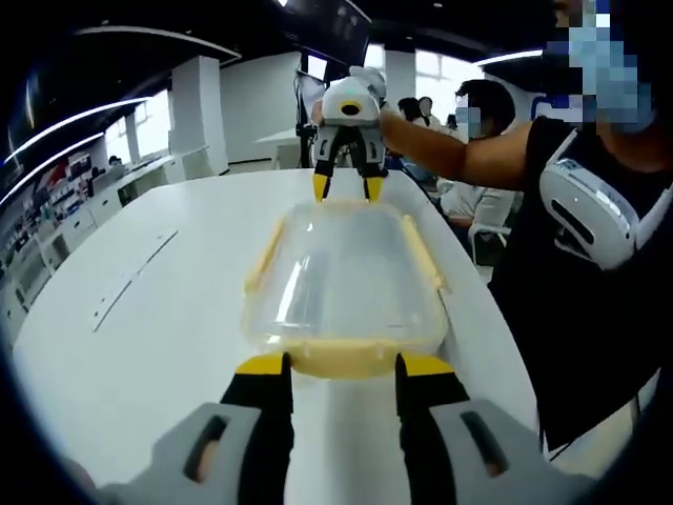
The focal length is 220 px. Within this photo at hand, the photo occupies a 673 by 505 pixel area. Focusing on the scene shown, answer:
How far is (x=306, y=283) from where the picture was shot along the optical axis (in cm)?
24.2

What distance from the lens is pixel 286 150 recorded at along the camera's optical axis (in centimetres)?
236.7

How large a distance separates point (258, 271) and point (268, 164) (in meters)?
4.555

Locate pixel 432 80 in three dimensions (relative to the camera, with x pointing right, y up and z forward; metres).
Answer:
(1.974, 3.716, 3.437)

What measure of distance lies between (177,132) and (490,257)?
15.892 ft

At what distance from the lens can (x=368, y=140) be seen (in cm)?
28.5

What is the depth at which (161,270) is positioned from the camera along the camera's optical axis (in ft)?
0.926

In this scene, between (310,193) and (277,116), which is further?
(277,116)

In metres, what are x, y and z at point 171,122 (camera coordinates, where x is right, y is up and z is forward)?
(-3.509, 2.669, 2.961)

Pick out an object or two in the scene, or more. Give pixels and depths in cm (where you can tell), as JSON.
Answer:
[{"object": "person", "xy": [589, 263]}, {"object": "white table", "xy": [158, 326], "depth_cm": 19.4}, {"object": "pale flat strip", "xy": [130, 276]}, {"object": "storage box", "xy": [342, 286], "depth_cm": 24.0}]

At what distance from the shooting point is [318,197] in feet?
0.936

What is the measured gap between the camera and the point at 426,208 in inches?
18.29

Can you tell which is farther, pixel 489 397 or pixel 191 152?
pixel 191 152

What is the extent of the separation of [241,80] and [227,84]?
1.150 feet

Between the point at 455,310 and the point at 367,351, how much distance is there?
0.559 feet

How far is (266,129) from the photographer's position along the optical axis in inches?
159.37

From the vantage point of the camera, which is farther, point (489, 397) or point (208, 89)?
point (208, 89)

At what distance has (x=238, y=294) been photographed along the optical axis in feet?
0.831
